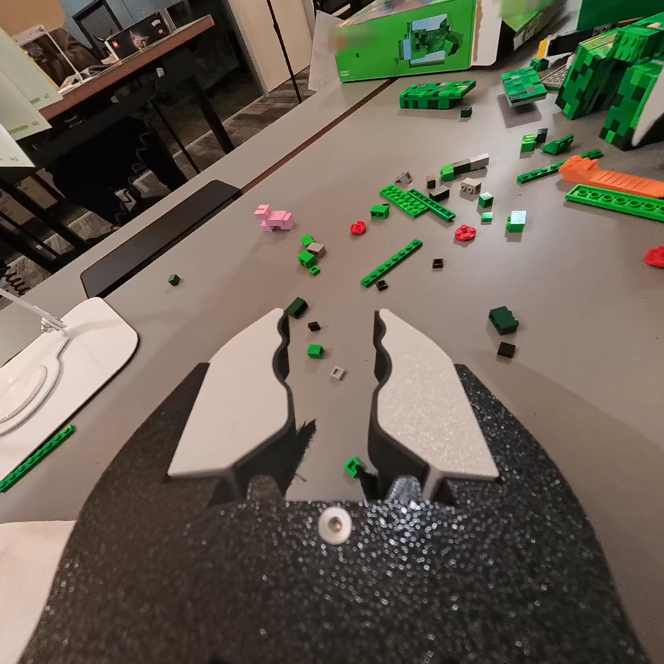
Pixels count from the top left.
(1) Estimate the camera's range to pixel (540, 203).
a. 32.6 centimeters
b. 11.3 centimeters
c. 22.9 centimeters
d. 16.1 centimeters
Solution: c
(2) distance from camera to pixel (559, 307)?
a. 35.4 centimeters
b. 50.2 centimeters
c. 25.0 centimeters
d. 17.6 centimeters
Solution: d
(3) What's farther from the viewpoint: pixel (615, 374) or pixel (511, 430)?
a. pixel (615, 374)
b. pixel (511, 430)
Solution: a
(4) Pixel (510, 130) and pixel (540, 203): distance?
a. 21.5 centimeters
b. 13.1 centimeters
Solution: b
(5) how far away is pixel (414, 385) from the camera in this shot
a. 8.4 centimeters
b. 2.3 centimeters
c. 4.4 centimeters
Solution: a
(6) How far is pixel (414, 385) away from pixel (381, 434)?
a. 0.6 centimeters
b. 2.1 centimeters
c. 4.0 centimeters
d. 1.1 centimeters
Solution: b
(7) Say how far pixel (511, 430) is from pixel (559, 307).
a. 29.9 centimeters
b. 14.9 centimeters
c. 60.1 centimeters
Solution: b
